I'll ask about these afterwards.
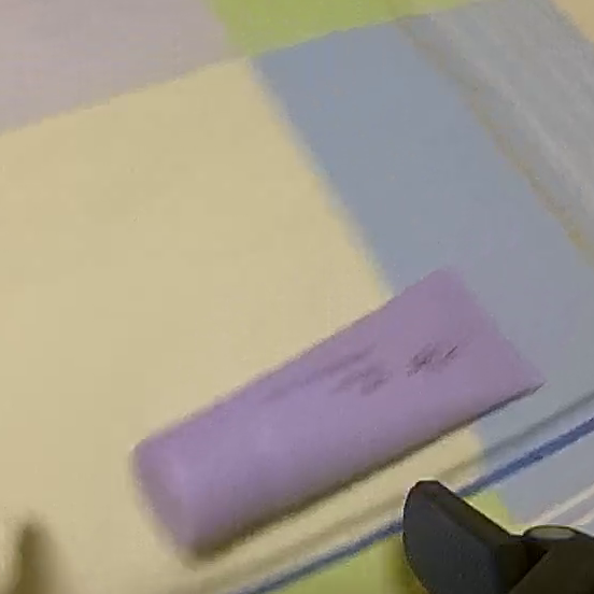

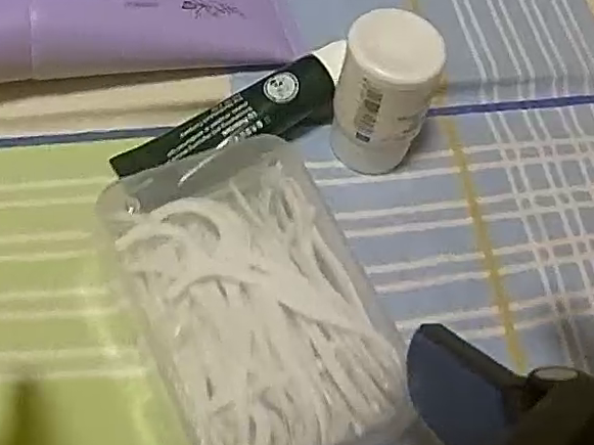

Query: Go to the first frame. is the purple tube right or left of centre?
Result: right
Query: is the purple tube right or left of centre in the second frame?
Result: left
